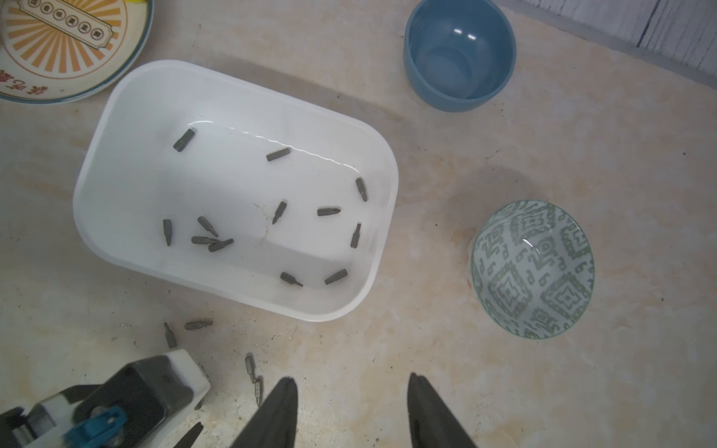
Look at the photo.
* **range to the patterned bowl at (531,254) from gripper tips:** 26.5 centimetres
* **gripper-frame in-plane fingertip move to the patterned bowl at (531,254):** right: 19.1 centimetres, then down: 5.3 centimetres
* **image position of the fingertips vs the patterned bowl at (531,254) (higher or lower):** lower
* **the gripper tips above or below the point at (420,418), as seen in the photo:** above
